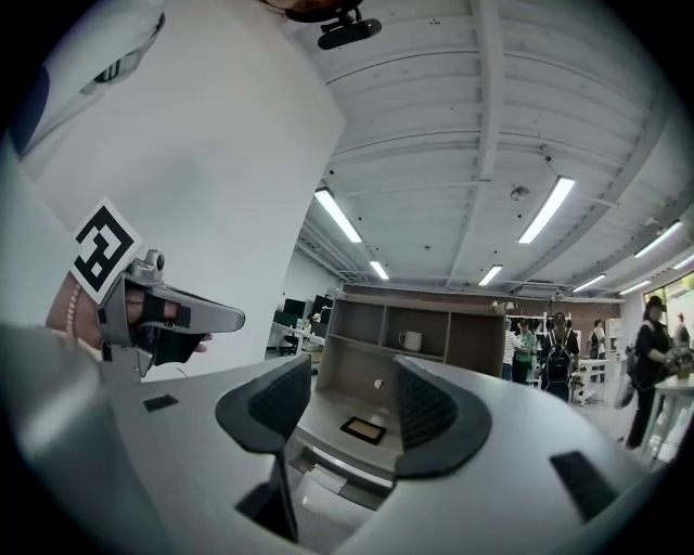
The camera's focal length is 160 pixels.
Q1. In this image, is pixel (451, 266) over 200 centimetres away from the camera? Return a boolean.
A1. true

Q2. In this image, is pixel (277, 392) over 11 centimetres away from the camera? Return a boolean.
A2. false

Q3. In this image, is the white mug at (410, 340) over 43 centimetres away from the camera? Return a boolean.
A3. true

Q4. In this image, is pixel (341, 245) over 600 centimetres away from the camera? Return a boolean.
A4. false

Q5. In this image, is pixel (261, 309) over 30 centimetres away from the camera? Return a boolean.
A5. true

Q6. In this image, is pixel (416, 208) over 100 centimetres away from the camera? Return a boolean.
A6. true

